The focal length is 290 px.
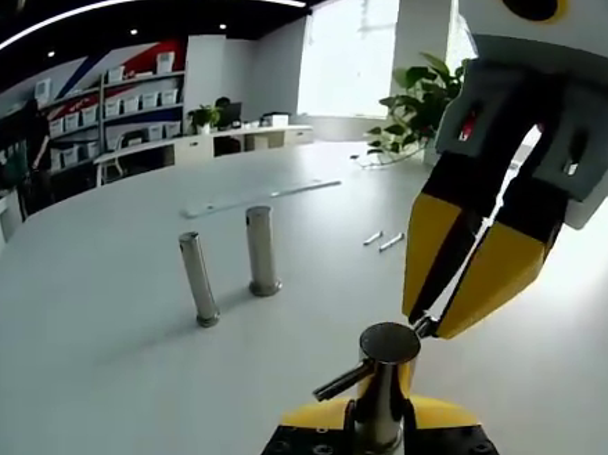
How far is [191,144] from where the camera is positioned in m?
2.690

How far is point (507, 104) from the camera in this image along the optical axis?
0.098 metres

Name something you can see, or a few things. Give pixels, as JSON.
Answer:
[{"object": "thin cotter pin", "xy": [342, 381]}]

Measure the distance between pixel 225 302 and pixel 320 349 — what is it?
0.087 metres

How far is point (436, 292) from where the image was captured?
0.327ft

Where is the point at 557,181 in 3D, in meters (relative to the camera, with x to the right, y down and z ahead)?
(0.088, -0.021, 0.075)

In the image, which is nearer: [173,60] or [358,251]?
[358,251]

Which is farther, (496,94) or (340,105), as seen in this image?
(340,105)

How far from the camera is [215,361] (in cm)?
15.9

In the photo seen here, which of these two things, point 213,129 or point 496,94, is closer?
point 496,94

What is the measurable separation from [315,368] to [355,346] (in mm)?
31

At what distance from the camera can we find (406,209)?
414mm

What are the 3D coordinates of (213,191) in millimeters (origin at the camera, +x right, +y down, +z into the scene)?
(-169, -69, 527)

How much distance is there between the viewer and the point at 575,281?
0.702 feet

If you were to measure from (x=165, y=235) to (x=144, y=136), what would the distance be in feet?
16.997

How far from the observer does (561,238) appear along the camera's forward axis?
329 millimetres

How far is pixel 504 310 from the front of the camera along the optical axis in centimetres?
18.5

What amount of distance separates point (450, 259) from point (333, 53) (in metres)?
4.220
